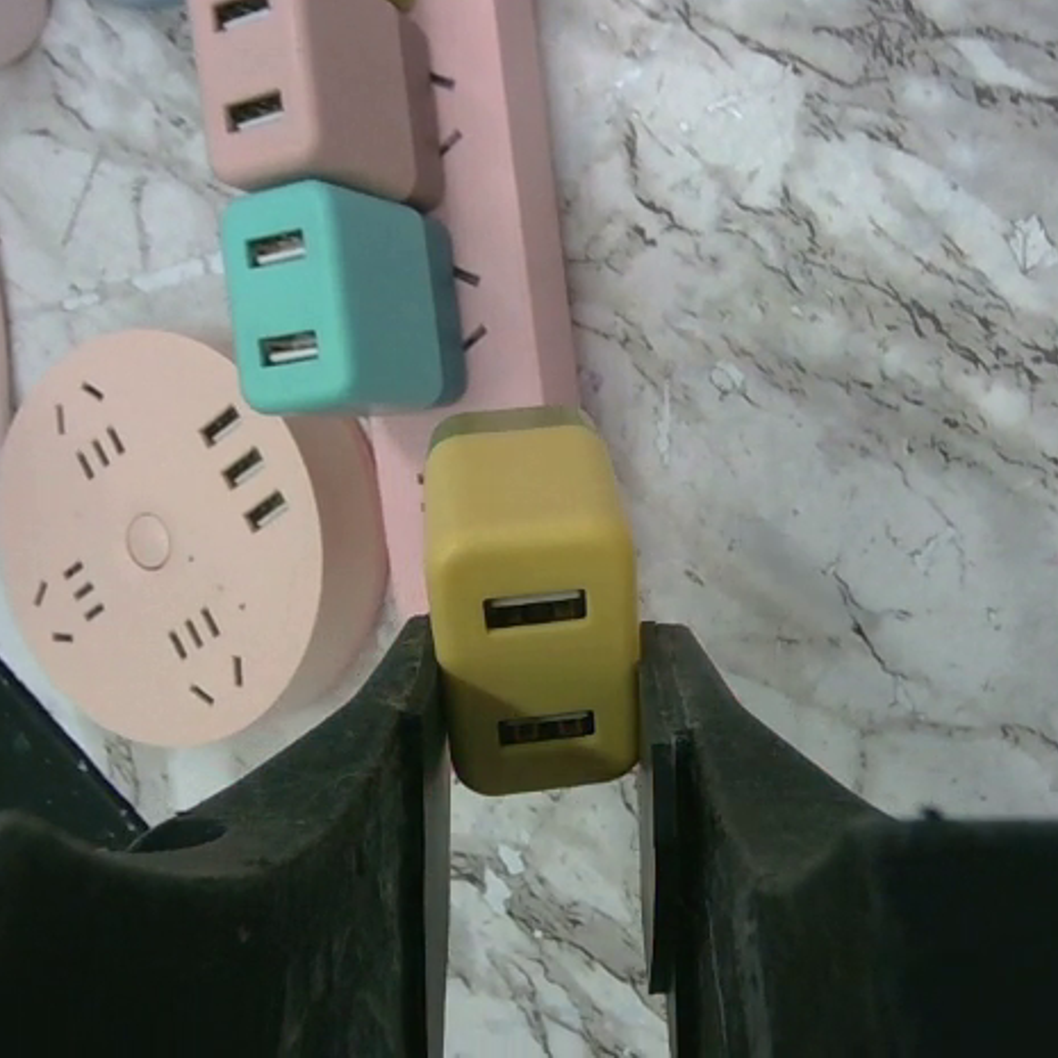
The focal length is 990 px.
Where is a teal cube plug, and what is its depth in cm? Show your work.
Location: (337, 260)
Edges: (330, 185), (353, 409)
Span in pixels = sqrt((353 - 330)^2 + (409 - 185)^2) = 225 px
Real span ≈ 3.9 cm
Depth = focal length * real span / span in pixels = 990 * 3.9 / 225 = 17.2 cm
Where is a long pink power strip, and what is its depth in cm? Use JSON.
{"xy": [499, 135], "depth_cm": 20.7}
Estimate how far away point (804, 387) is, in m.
0.22
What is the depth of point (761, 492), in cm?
22.5
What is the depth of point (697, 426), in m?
0.23
